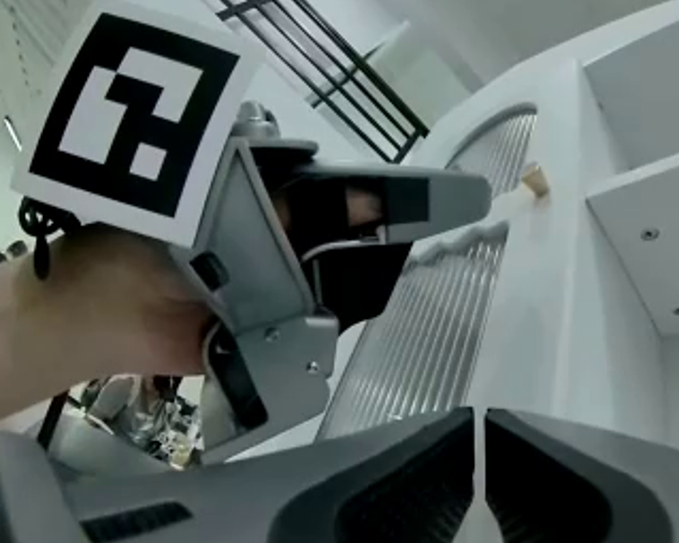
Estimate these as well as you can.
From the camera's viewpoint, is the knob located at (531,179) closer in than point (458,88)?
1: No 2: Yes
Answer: 2
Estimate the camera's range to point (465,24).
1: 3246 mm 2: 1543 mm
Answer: 1
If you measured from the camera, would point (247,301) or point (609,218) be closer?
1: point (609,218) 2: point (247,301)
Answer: 2
